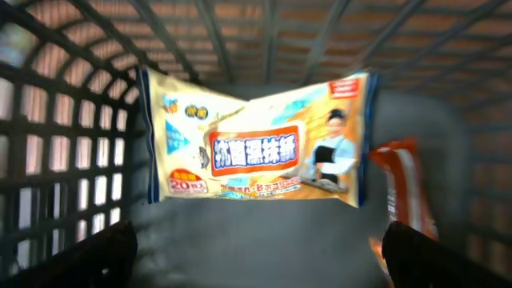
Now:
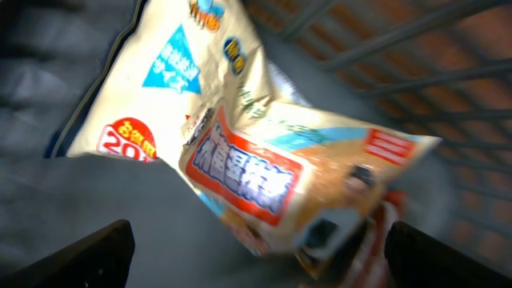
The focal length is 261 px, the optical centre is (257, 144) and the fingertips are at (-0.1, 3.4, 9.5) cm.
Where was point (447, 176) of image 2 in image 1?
[450, 107]
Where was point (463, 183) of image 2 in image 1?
[461, 108]
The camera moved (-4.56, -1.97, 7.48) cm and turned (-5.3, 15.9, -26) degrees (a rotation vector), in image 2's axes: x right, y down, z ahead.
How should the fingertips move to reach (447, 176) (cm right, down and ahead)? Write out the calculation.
Same point in image 1: (450, 107)
Lens distortion: small
Without the rotation = (450, 107) rotated by (5.3, -15.9, 26) degrees = (359, 152)
Parallax in x = 359 − 447 = -88 px
Pixels from centre = 359 − 257 = 102 px
Depth = (focal length × move right − pixels from centre × move ahead) / parallax = (261 × (-4.56) − 102 × 7.48) / (-88) = (-1190.16 − 762.96) / (-88) = -1953.12 / (-88) = 22.2 cm
Right of the camera ≈ 16.4 cm
Down from the camera ≈ 2.8 cm
From the fingertips = (right, down, depth) − fingertips = (16.4, 2.8, 22.2) − (-0.1, 3.4, 9.5) = (16.5, -0.6, 12.7) cm
Between the fingers? no
